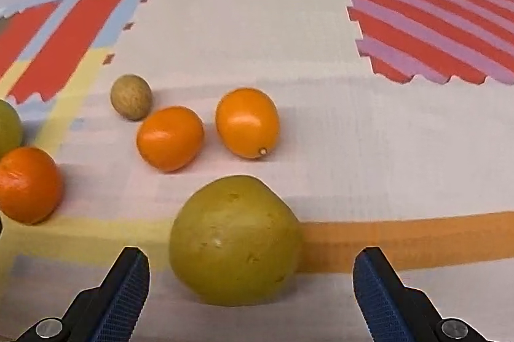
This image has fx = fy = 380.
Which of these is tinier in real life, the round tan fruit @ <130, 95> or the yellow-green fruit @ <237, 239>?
round tan fruit
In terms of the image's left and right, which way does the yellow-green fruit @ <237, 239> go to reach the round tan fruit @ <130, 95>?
left
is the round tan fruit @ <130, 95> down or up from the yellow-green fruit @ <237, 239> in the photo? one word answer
up
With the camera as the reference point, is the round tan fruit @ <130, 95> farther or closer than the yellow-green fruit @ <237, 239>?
farther
